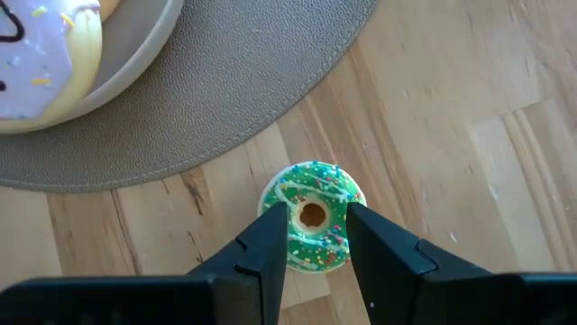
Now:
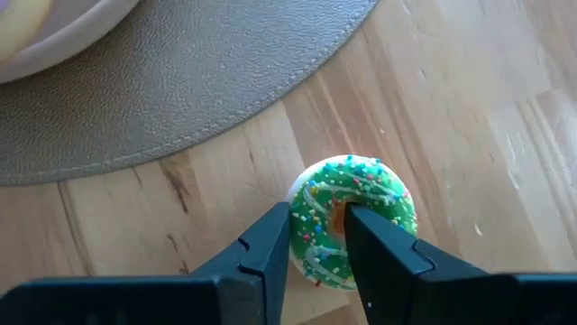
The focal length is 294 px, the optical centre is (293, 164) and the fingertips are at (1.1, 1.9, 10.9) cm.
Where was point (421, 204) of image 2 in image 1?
[398, 211]
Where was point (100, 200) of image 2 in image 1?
[140, 205]
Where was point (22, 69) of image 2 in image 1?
[84, 111]
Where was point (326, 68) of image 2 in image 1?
[315, 92]
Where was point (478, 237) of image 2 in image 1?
[453, 243]
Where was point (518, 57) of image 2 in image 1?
[507, 70]
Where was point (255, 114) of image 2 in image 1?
[254, 135]
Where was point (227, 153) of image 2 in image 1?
[232, 167]
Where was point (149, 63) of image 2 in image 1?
[172, 96]
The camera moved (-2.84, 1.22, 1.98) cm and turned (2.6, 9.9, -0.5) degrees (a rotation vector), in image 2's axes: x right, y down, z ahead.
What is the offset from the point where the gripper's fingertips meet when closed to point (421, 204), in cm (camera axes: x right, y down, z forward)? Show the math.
Same point in image 1: (398, 211)
Lens distortion: small
Corrected for the turn = (398, 211) rotated by (-2.6, -9.9, 0.5) degrees = (344, 223)
Shift in x = 344 - 421 = -77 px
Pixels from centre = 344 - 293 = 51 px
Depth = (focal length * move right - pixels from centre * move ahead) / shift = (294 * (-2.84) - 51 * 1.98) / (-77) = (-834.96 - 100.98) / (-77) = -935.94 / (-77) = 12.2 cm
Right of the camera = (x - centre x) * depth / focal length = (421 - 293) * 12.2 / 294 = 5.3 cm
Down from the camera = (y - centre y) * depth / focal length = (204 - 164) * 12.2 / 294 = 1.7 cm
Offset = (right, down, depth) - fingertips = (5.3, 1.7, 12.2) - (1.1, 1.9, 10.9) = (4.2, -0.2, 1.3) cm
Would the fingertips close on that exact spot? maybe
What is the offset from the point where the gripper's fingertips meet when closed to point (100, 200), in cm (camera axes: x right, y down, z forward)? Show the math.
Same point in image 1: (140, 205)
Lens distortion: small
Corrected for the turn = (140, 205) rotated by (-2.6, -9.9, 0.5) degrees = (66, 223)
Shift in x = 66 - 100 = -34 px
Pixels from centre = 66 - 293 = -227 px
Depth = (focal length * move right - pixels from centre * move ahead) / shift = (294 * (-2.84) - (-227) * 1.98) / (-34) = (-834.96 - (-449.46)) / (-34) = -385.5 / (-34) = 11.3 cm
Right of the camera = (x - centre x) * depth / focal length = (100 - 293) * 11.3 / 294 = -7.4 cm
Down from the camera = (y - centre y) * depth / focal length = (200 - 164) * 11.3 / 294 = 1.4 cm
Offset = (right, down, depth) - fingertips = (-7.4, 1.4, 11.3) - (1.1, 1.9, 10.9) = (-8.5, -0.5, 0.4) cm
Would the fingertips close on that exact spot? no
